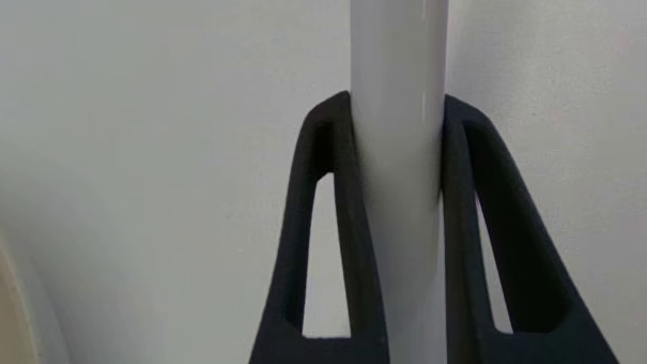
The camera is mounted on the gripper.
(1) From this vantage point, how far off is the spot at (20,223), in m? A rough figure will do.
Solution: 0.20 meters.
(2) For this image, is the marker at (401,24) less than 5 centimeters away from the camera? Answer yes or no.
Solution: No.
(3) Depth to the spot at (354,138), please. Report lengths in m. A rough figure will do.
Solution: 0.12 meters.
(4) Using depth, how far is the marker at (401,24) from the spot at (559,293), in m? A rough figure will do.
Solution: 0.05 meters.
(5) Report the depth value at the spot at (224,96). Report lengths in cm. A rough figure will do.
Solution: 20 centimeters.
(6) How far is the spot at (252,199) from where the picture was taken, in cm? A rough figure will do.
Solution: 19 centimeters.
